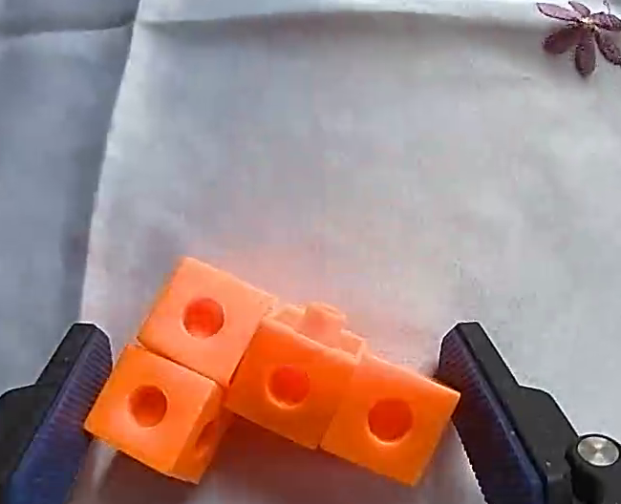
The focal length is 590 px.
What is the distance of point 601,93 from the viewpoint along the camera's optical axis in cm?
14.7

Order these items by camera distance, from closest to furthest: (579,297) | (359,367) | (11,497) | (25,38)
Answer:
1. (11,497)
2. (359,367)
3. (579,297)
4. (25,38)

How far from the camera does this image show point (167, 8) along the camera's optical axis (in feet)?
0.509

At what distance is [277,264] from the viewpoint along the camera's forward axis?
5.20 inches

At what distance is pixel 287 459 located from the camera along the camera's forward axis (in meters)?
0.117

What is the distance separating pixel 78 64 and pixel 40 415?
104 millimetres

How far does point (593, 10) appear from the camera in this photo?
0.156 metres

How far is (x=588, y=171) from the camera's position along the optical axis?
0.460 ft

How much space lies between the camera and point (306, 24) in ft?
0.504

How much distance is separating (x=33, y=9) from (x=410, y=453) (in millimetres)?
162

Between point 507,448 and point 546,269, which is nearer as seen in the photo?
point 507,448

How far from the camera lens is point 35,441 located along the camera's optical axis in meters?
0.080

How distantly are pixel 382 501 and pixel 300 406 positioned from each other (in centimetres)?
3.2

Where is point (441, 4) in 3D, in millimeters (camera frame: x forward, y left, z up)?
(156, -39, 71)

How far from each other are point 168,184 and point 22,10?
0.271 ft

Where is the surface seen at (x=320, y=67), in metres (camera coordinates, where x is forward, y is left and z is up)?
(0.149, -0.003, 0.048)

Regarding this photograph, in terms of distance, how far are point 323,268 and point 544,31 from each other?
0.097 m

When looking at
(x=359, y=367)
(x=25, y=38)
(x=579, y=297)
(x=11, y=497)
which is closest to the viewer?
(x=11, y=497)

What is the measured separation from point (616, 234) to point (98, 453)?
13.2 centimetres

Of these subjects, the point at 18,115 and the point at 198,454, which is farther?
the point at 18,115

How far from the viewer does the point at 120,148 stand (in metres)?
0.140

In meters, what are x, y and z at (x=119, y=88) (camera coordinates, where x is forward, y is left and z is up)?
(0.146, 0.051, 0.043)

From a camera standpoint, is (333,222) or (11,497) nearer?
(11,497)
